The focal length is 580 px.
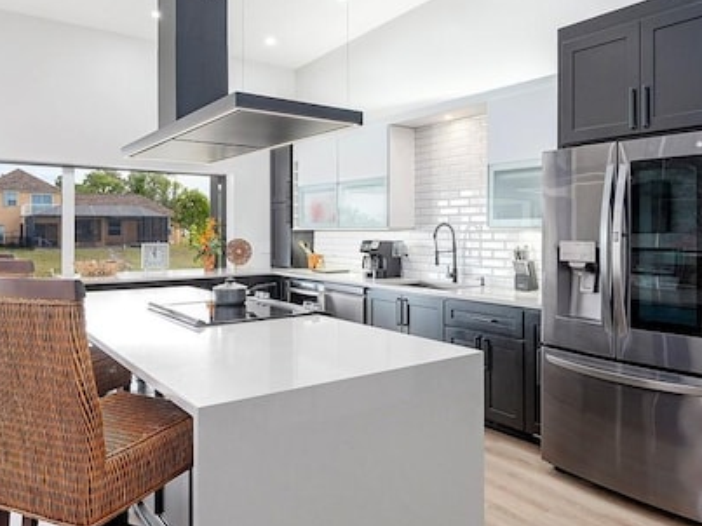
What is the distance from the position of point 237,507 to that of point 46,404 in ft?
1.70

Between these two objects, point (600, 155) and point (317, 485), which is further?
point (600, 155)

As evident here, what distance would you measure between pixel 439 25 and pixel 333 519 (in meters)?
4.08

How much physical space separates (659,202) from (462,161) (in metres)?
2.08

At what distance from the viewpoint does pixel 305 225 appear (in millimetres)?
5794

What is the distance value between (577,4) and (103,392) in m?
3.46

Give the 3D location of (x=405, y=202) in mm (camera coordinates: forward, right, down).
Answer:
(4841, 461, -510)

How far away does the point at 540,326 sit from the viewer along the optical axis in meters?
3.15

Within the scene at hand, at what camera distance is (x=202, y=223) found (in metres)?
6.09

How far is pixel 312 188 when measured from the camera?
5650 millimetres

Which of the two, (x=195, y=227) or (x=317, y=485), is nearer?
(x=317, y=485)

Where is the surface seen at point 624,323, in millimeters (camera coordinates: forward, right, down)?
(2648, 1274, 278)

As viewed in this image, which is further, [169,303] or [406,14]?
[406,14]

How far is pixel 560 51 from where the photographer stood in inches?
118

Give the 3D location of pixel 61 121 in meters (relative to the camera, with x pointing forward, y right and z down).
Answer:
(5.14, -2.51, -1.25)

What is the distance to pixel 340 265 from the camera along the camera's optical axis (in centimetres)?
602

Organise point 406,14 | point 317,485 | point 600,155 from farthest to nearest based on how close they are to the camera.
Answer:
1. point 406,14
2. point 600,155
3. point 317,485

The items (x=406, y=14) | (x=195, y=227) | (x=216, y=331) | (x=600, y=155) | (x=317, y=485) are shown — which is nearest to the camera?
(x=317, y=485)

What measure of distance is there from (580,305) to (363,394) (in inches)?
65.9

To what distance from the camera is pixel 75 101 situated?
5.19 meters

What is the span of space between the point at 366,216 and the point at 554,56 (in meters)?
2.01

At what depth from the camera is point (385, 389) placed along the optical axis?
1.64 metres

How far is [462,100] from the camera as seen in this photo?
4014 mm
